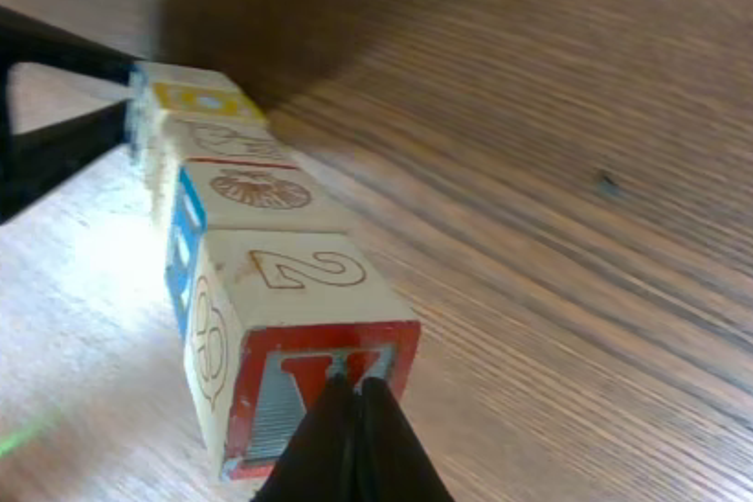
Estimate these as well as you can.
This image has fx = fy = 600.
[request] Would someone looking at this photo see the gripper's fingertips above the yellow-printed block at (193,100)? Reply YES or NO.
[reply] NO
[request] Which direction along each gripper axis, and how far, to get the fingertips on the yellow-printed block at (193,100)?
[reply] Left by 4.6 cm, up by 2.2 cm, forward by 9.6 cm
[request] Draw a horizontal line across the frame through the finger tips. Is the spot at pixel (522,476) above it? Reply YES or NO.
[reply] NO
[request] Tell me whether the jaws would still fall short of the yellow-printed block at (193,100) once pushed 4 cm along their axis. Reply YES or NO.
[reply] YES
